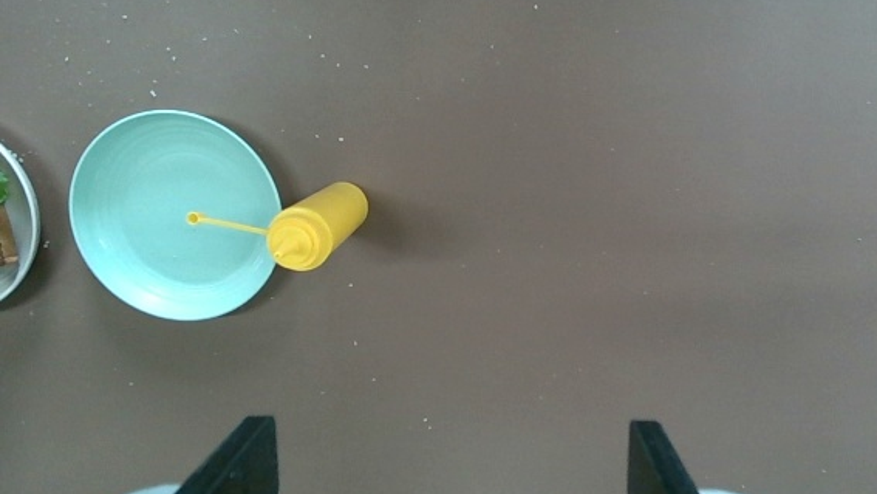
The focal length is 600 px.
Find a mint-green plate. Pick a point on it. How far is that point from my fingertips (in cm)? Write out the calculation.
Where the fingertips would meet: at (459, 433), depth ~ 16.4 cm
Mint-green plate: at (156, 166), depth ~ 55.9 cm
Forward = object depth - fingertip depth = 55.9 - 16.4 = 39.5 cm
Right of the fingertips ~ -31.1 cm
Down from the fingertips ~ -10.5 cm
Straight-line distance = sqrt(forward**2 + right**2 + down**2) = sqrt(39.5**2 + (-31.1)**2 + (-10.5)**2) = 51.4 cm
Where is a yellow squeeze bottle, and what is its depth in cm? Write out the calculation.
Pixel: (311, 228)
Edges: (296, 203), (337, 245)
Size in pixels = sqrt((337 - 296)**2 + (245 - 203)**2) = 59 px
Physical size ~ 4.3 cm
Distance = focal length * physical size / size in pixels = 600 * 4.3 / 59 = 43.7 cm
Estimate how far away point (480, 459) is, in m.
0.622
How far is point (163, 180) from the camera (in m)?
0.563
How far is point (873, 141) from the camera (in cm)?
55.6
